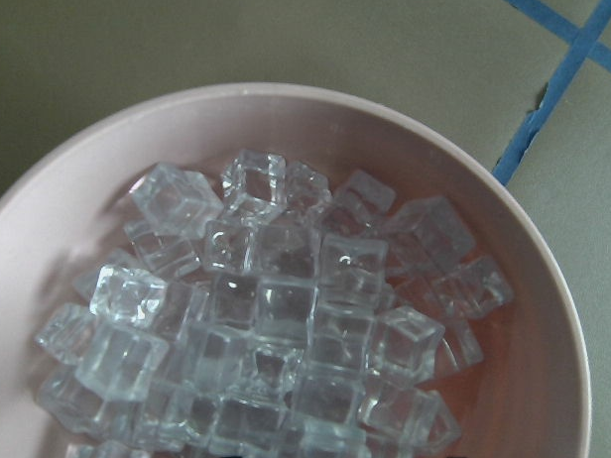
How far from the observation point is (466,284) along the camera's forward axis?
16.8 cm

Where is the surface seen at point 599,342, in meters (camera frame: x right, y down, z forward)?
(0.155, 0.060, 0.241)

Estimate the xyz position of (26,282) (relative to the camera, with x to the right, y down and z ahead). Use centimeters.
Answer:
(-9.7, 1.8, 15.9)

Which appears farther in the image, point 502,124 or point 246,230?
point 502,124

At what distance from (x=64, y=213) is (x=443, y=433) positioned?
17.0 cm

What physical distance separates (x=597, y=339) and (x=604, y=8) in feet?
0.568

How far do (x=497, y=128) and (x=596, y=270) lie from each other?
9.1 centimetres

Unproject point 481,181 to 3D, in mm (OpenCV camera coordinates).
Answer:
(53, -14, 139)

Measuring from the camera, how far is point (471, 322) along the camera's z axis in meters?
0.177

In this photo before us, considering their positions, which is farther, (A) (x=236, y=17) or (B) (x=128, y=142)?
(A) (x=236, y=17)

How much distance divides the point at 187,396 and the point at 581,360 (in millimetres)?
136

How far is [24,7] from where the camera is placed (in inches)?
8.86

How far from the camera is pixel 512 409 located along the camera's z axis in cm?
17.0

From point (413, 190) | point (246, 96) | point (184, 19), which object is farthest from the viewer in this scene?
point (184, 19)

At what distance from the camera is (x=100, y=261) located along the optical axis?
0.619 feet

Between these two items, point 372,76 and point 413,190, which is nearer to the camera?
point 413,190

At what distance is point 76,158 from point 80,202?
0.027 metres

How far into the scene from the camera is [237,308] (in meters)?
0.175

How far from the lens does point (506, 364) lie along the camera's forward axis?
174mm

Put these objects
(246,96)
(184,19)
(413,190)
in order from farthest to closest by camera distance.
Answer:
(184,19) > (413,190) > (246,96)

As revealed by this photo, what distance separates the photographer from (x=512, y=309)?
16.5 cm

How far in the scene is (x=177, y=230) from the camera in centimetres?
17.5

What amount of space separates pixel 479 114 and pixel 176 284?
171mm
